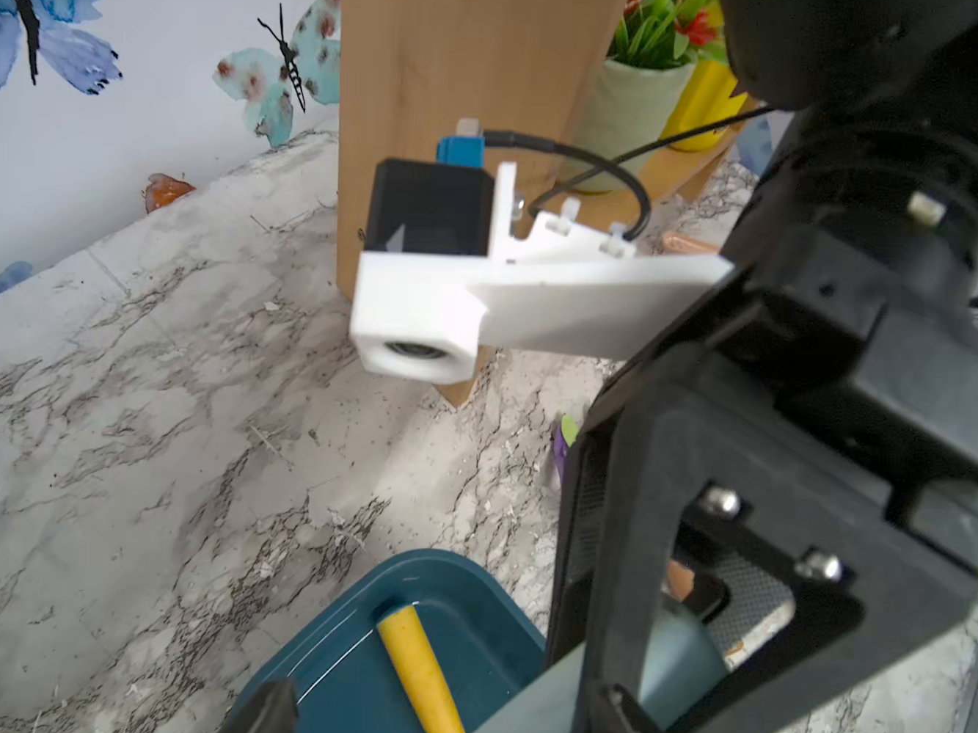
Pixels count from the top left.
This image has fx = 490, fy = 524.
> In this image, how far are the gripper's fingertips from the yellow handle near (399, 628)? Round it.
21 centimeters
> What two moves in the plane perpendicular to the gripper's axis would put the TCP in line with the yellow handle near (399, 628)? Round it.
left: 2 centimeters, down: 14 centimeters
